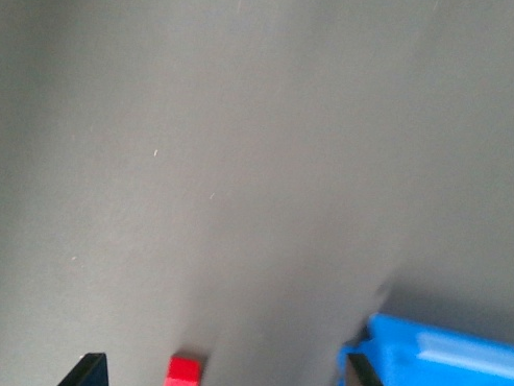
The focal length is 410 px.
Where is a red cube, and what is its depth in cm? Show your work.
Position in the image: (182, 380)
Edges: (166, 377), (198, 385)
Span in the image = √((198 - 166)² + (385 - 377)²) = 33 px
Real span ≈ 3.8 cm
Distance from the camera = focal length × real span / span in the image = 410 × 3.8 / 33 = 47.2 cm
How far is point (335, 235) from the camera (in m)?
0.425
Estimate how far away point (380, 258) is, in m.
0.436
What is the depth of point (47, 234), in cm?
41.3
